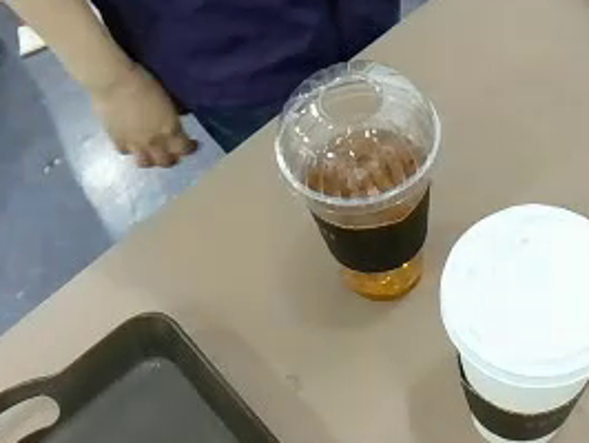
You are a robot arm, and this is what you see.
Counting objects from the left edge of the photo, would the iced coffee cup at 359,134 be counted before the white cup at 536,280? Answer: yes
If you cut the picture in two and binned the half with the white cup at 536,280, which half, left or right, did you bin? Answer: right
